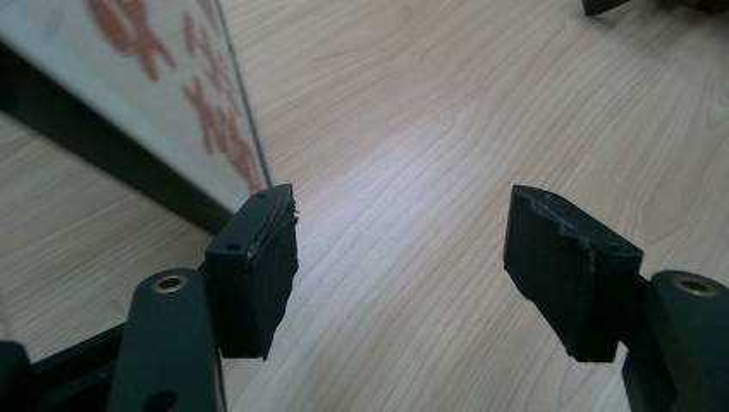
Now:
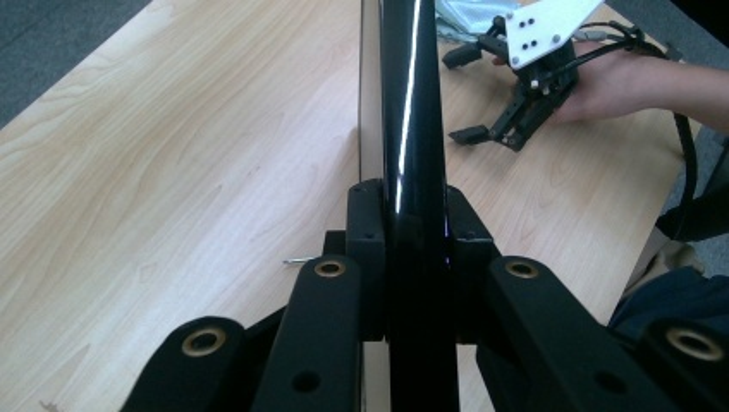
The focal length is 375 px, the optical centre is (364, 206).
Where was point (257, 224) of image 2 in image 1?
[326, 45]
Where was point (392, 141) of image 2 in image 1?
moved
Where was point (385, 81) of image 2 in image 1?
moved
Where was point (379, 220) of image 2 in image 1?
on the gripper
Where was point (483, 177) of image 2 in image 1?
[634, 55]
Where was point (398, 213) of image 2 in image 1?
moved
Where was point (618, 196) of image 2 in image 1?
out of view
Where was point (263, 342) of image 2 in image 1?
on the gripper
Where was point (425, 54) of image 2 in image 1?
moved
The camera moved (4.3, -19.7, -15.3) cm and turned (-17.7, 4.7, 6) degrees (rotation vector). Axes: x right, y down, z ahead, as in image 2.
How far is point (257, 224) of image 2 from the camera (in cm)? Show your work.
Same point in image 1: (326, 45)
Lens distortion: small
Without the rotation = (326, 45) rotated by (17.7, -4.7, -6) degrees = (255, -115)
Shift in y = -115 - 224 = -339 px
Pixels from centre = -115 - 206 = -321 px
Depth = (focal length * move down - pixels from centre * move ahead) / shift = (375 * (-19.7) - (-321) * (-15.3)) / (-339) = (-7387.5 - 4911.3) / (-339) = -12298.8 / (-339) = 36.3 cm
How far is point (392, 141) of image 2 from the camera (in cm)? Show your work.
Same point in image 1: it moved, so can't triangulate
Depth by eye ≈ 8.8 cm
